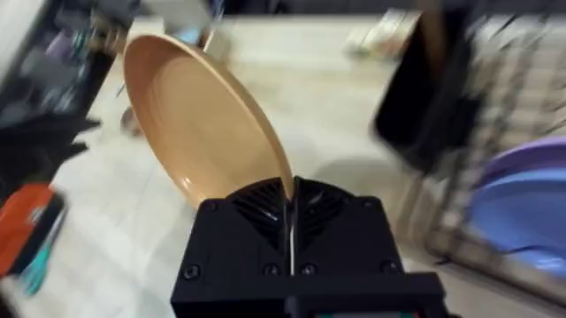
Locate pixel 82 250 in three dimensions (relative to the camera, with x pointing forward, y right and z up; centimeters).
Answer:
(71.4, -45.1, -21.3)

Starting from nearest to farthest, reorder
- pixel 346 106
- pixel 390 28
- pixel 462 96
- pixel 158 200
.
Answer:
pixel 462 96
pixel 390 28
pixel 346 106
pixel 158 200

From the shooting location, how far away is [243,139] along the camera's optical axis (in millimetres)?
215

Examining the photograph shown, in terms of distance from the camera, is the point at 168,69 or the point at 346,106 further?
the point at 346,106

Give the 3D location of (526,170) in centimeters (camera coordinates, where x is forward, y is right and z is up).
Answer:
(24.2, 18.0, -1.2)

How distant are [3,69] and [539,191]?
2.277 metres

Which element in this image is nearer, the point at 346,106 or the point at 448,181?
the point at 448,181

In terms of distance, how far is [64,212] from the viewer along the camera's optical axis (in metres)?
0.806

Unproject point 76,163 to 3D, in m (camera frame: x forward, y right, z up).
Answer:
(0.853, -0.556, -0.025)

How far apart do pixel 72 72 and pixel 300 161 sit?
1.840 meters

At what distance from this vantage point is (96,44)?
33.19 inches

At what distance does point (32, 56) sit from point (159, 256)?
168.1 centimetres

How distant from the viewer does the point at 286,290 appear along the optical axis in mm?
109

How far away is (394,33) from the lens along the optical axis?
432mm

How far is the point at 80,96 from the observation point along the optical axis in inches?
67.83

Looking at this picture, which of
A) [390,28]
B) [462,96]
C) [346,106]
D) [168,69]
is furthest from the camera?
[346,106]

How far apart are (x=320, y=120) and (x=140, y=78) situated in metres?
0.336

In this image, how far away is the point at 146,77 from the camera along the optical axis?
223 millimetres

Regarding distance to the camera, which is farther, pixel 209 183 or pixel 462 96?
pixel 462 96

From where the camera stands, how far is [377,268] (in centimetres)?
12.6

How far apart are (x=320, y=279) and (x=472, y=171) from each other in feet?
1.152

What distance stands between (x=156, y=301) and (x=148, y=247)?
0.341ft

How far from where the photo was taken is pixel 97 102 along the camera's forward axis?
90.6 centimetres
